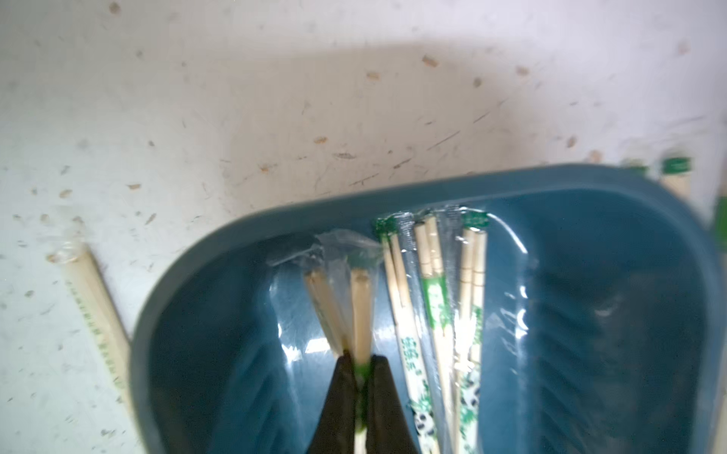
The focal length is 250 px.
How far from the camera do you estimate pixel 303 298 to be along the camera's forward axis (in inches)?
5.10

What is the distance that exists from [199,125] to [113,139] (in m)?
0.039

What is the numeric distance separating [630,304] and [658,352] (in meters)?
0.016

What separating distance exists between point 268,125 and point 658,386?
0.179 meters

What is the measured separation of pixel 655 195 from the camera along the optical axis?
63mm

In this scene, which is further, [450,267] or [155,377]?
[450,267]

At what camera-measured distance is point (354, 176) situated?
0.400 feet

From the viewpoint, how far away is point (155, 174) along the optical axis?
11.8 cm

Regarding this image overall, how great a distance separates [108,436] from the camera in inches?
5.76

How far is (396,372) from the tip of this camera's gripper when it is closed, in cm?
5.6

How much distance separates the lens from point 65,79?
109 millimetres

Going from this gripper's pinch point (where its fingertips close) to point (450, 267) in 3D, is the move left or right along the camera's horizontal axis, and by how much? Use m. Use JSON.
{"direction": "right", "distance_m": 0.043}

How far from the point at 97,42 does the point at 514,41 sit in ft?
0.588

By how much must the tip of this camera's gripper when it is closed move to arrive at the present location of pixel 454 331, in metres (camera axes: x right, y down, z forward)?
(0.048, 0.001, 0.036)

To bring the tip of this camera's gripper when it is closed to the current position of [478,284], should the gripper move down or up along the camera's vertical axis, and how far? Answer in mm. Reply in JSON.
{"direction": "up", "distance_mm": 23}

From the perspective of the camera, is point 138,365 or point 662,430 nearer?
point 138,365

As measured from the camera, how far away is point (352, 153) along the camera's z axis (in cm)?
12.0

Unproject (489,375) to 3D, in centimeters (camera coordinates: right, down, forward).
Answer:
(7.2, 7.9, 14.4)

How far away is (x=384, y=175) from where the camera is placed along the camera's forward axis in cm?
12.3

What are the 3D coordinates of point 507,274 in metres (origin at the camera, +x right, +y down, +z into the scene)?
(0.075, 0.024, 0.132)

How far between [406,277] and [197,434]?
0.096 meters

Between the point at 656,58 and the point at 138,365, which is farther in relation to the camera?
the point at 656,58

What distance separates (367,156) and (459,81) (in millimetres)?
52

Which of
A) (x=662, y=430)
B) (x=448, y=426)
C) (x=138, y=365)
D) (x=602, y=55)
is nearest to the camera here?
(x=138, y=365)

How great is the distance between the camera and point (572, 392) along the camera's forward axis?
124 millimetres

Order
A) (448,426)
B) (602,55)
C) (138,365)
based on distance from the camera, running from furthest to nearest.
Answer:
1. (448,426)
2. (602,55)
3. (138,365)

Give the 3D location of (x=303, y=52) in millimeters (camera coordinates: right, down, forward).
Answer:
(-26, -70, 110)
